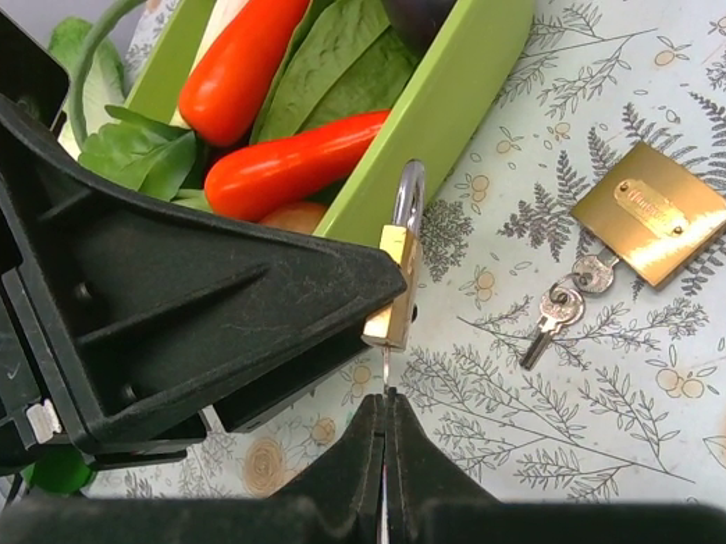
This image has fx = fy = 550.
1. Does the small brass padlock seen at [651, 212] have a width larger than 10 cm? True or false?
False
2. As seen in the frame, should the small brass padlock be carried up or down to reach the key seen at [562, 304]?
Down
